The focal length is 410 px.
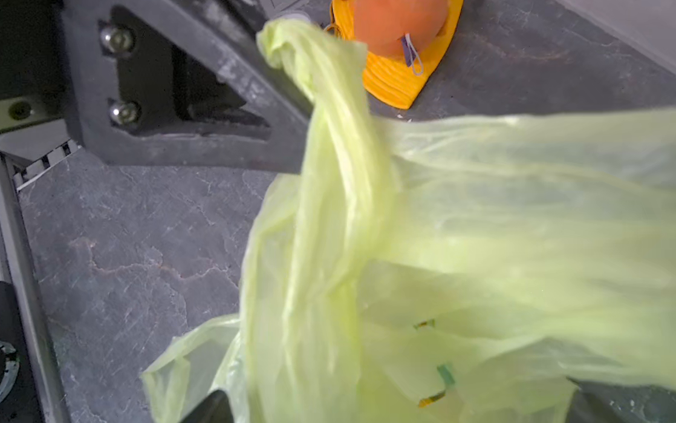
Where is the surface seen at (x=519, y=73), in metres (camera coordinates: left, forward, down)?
(-0.223, 0.456, -0.157)

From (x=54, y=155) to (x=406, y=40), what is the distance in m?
0.497

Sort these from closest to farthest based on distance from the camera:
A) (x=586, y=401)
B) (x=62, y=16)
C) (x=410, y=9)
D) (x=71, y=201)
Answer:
(x=586, y=401), (x=62, y=16), (x=410, y=9), (x=71, y=201)

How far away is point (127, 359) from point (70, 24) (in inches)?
15.70

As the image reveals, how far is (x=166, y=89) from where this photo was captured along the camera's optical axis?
5.36 inches

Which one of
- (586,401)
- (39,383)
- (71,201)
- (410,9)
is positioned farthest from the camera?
(71,201)

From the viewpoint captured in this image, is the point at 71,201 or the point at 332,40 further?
the point at 71,201

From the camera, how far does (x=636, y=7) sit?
412mm

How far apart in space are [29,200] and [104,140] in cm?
54.8

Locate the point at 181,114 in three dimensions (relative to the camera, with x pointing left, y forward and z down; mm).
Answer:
(50, 145, -31)

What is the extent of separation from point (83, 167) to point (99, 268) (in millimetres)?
151

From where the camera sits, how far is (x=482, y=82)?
0.466 meters

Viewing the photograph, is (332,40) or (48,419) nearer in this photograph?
(332,40)

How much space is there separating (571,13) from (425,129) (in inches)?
20.60

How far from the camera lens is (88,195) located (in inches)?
22.23

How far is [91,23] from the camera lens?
119 mm

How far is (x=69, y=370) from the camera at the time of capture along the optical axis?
1.538ft

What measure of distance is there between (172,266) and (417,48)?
1.155ft

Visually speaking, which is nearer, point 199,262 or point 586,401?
point 586,401

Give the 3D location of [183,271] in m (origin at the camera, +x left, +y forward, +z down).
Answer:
(0.159, 0.478, 0.057)

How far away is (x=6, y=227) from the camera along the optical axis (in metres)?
0.573

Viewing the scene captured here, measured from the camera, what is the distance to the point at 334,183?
0.298 feet

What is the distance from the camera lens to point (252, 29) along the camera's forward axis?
112 millimetres
